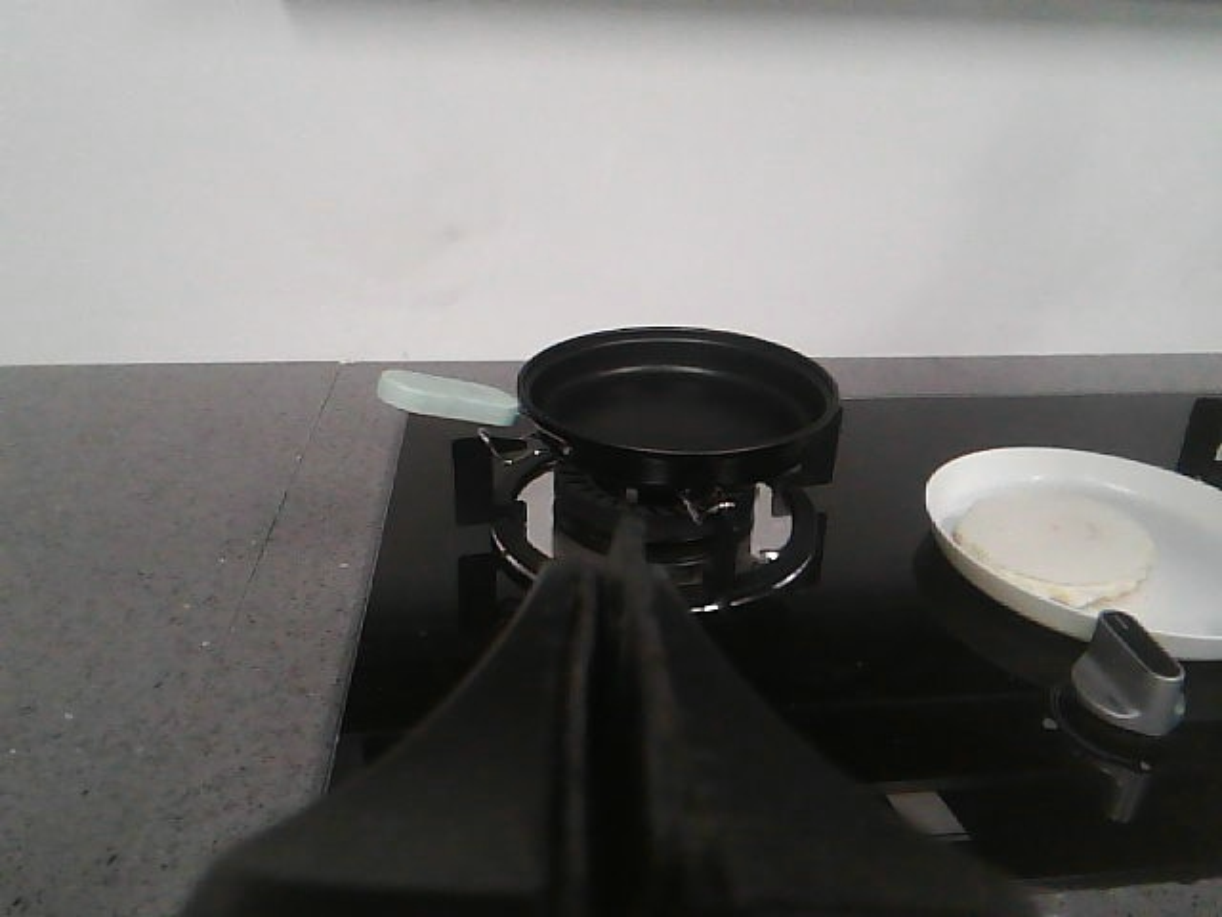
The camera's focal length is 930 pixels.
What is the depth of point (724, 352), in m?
0.55
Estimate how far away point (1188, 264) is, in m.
0.79
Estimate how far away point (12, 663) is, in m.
0.41
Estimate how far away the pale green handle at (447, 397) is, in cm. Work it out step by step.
Real size: about 6.3 cm
Edge pixels: (379, 386), (518, 410)
Size in pixels = sqrt((518 - 379)^2 + (410 - 386)^2) = 141 px
Depth = focal length * real size / size in pixels = 930 * 6.3 / 141 = 41.6 cm
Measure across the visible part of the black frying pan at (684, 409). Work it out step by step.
Real size: about 21.9 cm
Edge pixels: (380, 395), (838, 415)
Size in pixels = sqrt((838 - 380)^2 + (415 - 395)^2) = 458 px
